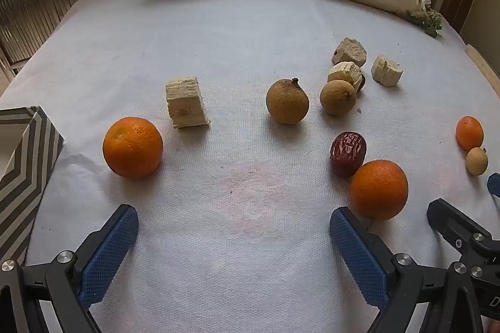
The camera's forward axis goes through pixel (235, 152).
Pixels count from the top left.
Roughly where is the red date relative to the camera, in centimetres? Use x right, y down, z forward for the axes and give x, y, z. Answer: (6.2, 0.3, 11.7)
